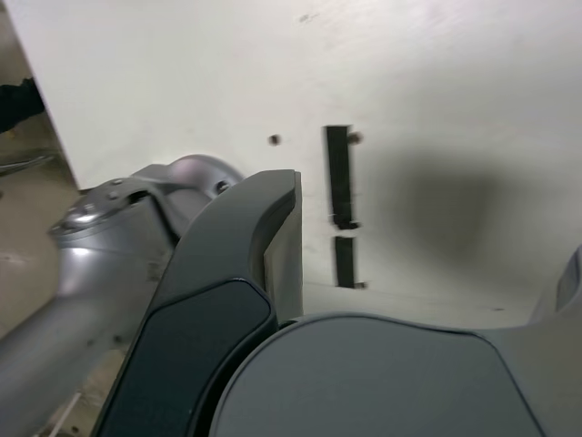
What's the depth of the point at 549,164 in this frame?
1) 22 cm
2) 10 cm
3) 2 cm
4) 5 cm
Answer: 1
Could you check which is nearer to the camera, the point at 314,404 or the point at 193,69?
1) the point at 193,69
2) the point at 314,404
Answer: 2
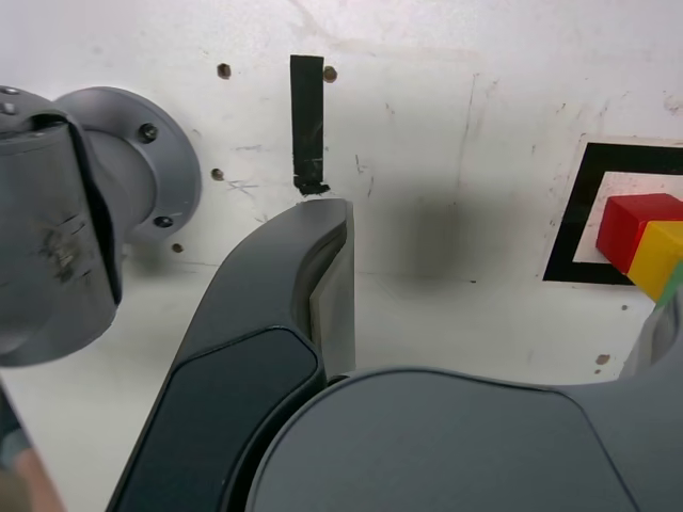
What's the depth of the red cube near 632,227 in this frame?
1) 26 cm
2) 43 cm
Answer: 1
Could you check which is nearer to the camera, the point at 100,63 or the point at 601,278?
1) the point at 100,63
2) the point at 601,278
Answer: 1
